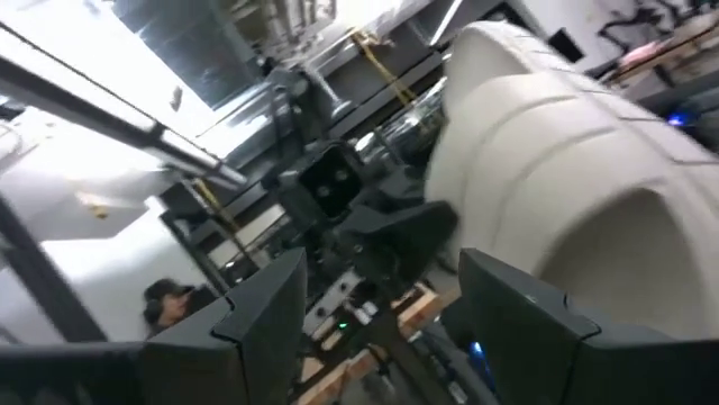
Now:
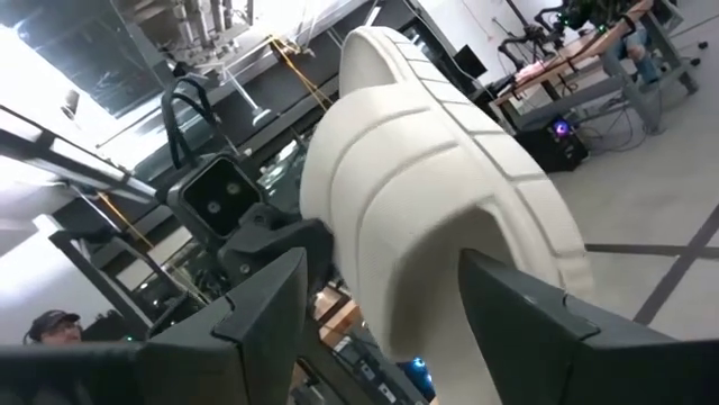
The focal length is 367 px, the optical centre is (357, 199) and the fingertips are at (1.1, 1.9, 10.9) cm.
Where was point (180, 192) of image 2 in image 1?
[297, 176]
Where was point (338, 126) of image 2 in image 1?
[472, 116]
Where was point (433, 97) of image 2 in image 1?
[574, 86]
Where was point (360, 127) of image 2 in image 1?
[500, 118]
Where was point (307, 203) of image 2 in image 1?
[437, 186]
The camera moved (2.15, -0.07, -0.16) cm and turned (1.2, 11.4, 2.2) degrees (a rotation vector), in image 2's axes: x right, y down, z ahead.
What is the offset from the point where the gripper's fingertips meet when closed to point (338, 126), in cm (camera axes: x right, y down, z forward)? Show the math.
In image 1: (472, 116)
Lens distortion: small
Corrected for the turn = (472, 116) rotated by (-1.2, -11.4, -2.2) degrees = (392, 124)
Shift in x = 392 − 338 = 54 px
Pixels from centre = 392 − 357 = 35 px
Depth = (focal length × move right − pixels from centre × move ahead) ÷ shift = (367 × 2.15 − 35 × (-0.16)) ÷ 54 = (789.05 − (-5.6)) ÷ 54 = 794.65 ÷ 54 = 14.7 cm
Right of the camera = (x − centre x) × depth ÷ focal length = (338 − 357) × 14.7 ÷ 367 = -0.8 cm
Down from the camera = (y − centre y) × depth ÷ focal length = (126 − 199) × 14.7 ÷ 367 = -2.9 cm
From the fingertips = (right, down, depth) − fingertips = (-0.8, -2.9, 14.7) − (1.1, 1.9, 10.9) = (-1.9, -4.8, 3.8) cm
Would closing now pinch that exact spot? no
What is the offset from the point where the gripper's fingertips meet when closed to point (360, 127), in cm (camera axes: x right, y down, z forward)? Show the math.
In image 1: (500, 118)
Lens distortion: small
Corrected for the turn = (500, 118) rotated by (-1.2, -11.4, -2.2) degrees = (418, 126)
Shift in x = 418 − 360 = 58 px
Pixels from centre = 418 − 357 = 61 px
Depth = (focal length × move right − pixels from centre × move ahead) ÷ shift = (367 × 2.15 − 61 × (-0.16)) ÷ 58 = (789.05 − (-9.76)) ÷ 58 = 798.81 ÷ 58 = 13.8 cm
Right of the camera = (x − centre x) × depth ÷ focal length = (360 − 357) × 13.8 ÷ 367 = 0.1 cm
Down from the camera = (y − centre y) × depth ÷ focal length = (127 − 199) × 13.8 ÷ 367 = -2.7 cm
From the fingertips = (right, down, depth) − fingertips = (0.1, -2.7, 13.8) − (1.1, 1.9, 10.9) = (-1.0, -4.6, 2.9) cm
Would closing now pinch that exact spot? no
